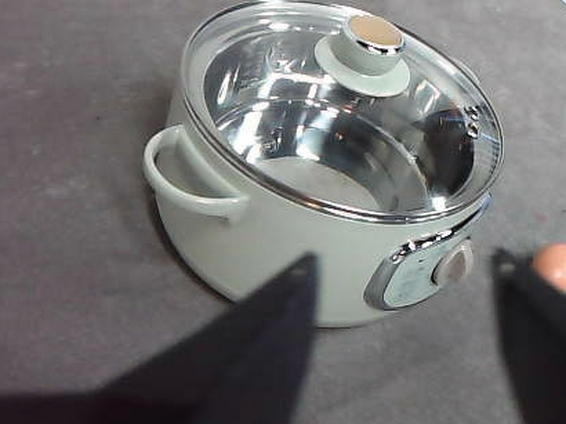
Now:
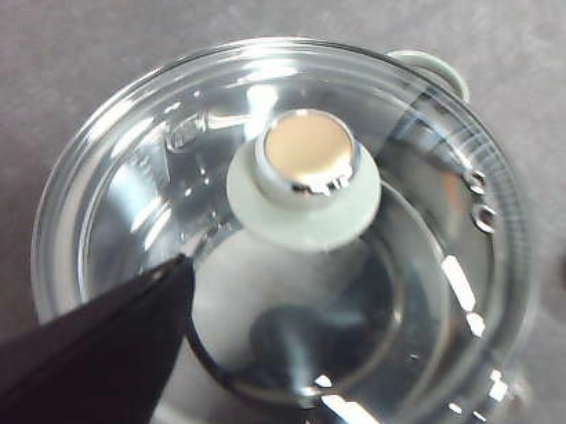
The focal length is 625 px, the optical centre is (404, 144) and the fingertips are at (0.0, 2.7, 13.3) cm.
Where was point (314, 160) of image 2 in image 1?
[376, 39]
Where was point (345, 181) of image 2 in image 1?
[390, 53]
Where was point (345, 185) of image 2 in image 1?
[389, 57]
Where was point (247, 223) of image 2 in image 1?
[324, 68]
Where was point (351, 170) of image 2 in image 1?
[396, 53]
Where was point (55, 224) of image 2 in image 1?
[200, 44]
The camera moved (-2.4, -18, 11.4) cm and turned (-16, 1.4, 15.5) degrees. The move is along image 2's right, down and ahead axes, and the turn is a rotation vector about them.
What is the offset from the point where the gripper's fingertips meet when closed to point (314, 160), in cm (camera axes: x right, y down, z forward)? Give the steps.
Same point in image 1: (376, 39)
Lens distortion: small
Corrected for the turn = (376, 39) rotated by (16, -1.4, -15.5) degrees = (303, -138)
Shift in y = -138 - 160 = -298 px
Pixels from centre = -138 - 144 = -282 px
Depth = (focal length * move down - pixels from centre * move ahead) / shift = (625 * (-18) - (-282) * 11.4) / (-298) = (-11250 - (-3214.8)) / (-298) = -8035.2 / (-298) = 27.0 cm
Right of the camera = (x - centre x) * depth / focal length = (314 - 404) * 27.0 / 625 = -3.9 cm
Down from the camera = (y - centre y) * depth / focal length = (160 - 144) * 27.0 / 625 = 0.7 cm
From the fingertips = (right, down, depth) - fingertips = (-3.9, 0.7, 27.0) - (0.0, 2.7, 13.3) = (-3.9, -2.0, 13.7) cm
Between the fingers? no
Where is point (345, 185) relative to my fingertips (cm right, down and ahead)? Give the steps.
Same point in image 1: (389, 57)
Lens distortion: small
Corrected for the turn = (389, 57) rotated by (16, -1.4, -15.5) degrees = (322, -121)
Shift in y = -121 - 185 = -306 px
Pixels from centre = -121 - 144 = -265 px
Depth = (focal length * move down - pixels from centre * move ahead) / shift = (625 * (-18) - (-265) * 11.4) / (-306) = (-11250 - (-3021)) / (-306) = -8229 / (-306) = 26.9 cm
Right of the camera = (x - centre x) * depth / focal length = (345 - 404) * 26.9 / 625 = -2.5 cm
Down from the camera = (y - centre y) * depth / focal length = (185 - 144) * 26.9 / 625 = 1.8 cm
From the fingertips = (right, down, depth) - fingertips = (-2.5, 1.8, 26.9) - (0.0, 2.7, 13.3) = (-2.5, -0.9, 13.6) cm
Between the fingers? no
